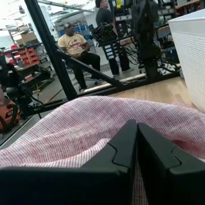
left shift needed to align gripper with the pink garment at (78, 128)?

Yes

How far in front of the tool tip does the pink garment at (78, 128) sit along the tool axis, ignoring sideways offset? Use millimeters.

15 mm

